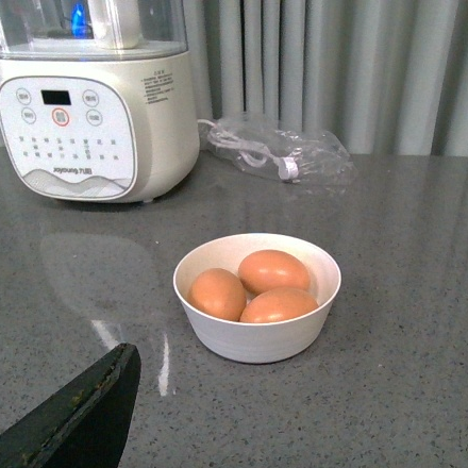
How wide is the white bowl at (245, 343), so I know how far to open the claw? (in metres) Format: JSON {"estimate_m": 0.11}
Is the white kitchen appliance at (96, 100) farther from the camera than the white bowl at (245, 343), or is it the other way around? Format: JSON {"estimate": "white kitchen appliance"}
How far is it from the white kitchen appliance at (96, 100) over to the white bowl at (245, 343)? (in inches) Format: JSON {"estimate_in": 12}
